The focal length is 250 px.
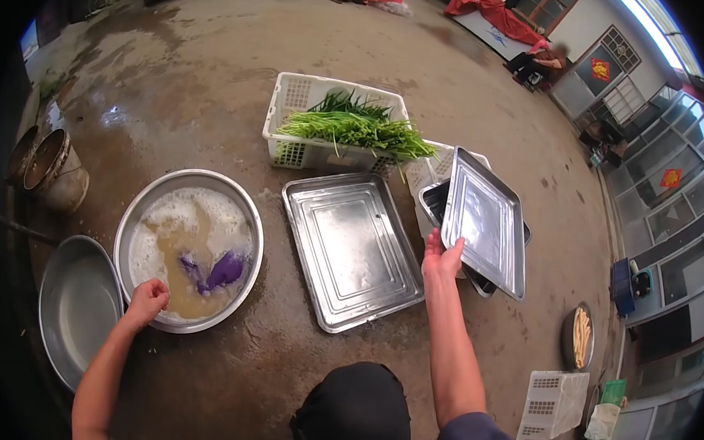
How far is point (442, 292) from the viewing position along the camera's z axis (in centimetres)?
41.1

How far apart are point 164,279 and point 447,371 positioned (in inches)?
24.65

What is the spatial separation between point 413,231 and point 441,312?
1.426ft

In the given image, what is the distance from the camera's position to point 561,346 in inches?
31.81

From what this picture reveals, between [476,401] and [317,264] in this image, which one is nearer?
[476,401]

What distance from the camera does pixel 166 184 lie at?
0.545 metres

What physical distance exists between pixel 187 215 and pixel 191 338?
0.314 meters

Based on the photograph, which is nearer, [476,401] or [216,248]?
[476,401]

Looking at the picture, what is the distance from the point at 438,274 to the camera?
43.2 centimetres

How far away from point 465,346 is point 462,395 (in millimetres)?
83

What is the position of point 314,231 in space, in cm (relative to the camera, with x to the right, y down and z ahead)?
(-10.6, 3.1, 69.8)

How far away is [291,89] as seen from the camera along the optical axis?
80.3 centimetres

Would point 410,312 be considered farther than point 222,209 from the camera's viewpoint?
Yes

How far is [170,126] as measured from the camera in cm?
68.2

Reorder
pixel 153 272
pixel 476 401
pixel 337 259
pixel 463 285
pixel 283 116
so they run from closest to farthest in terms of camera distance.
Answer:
pixel 476 401, pixel 153 272, pixel 337 259, pixel 463 285, pixel 283 116

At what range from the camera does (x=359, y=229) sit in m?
0.750

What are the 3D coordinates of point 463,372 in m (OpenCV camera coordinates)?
(0.174, 0.234, 0.310)

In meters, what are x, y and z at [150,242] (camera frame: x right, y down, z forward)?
(-0.510, 0.049, 0.485)

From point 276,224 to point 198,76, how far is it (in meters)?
0.808

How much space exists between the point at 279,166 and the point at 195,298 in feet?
1.505

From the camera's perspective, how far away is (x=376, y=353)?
2.002 feet

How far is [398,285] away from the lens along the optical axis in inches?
27.75

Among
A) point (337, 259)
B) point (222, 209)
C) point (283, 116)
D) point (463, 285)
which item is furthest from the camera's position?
point (283, 116)
